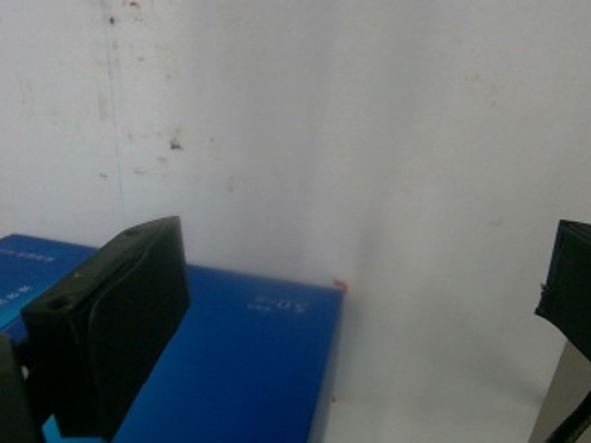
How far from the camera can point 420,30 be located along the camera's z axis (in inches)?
7.86

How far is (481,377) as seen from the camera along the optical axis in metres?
0.26

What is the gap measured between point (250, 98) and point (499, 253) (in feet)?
0.56

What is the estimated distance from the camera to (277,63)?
0.22 m

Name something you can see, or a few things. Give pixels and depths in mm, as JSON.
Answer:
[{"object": "blue box", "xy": [239, 368], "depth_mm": 192}]

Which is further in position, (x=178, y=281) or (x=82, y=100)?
(x=82, y=100)

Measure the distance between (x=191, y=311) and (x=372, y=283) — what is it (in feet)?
0.36

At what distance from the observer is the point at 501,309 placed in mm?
242

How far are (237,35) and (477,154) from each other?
147mm

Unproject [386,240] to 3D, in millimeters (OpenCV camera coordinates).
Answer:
(56, 12, 243)

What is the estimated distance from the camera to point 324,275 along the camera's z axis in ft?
0.85

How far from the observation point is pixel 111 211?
11.01 inches

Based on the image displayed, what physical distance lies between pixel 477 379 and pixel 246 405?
0.17m

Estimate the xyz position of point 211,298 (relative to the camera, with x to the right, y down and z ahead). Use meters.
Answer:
(-0.050, 0.046, 0.243)

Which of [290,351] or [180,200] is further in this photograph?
[180,200]

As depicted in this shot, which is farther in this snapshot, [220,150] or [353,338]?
[353,338]

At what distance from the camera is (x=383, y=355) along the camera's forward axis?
27.2 cm

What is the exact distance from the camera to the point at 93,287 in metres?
0.07
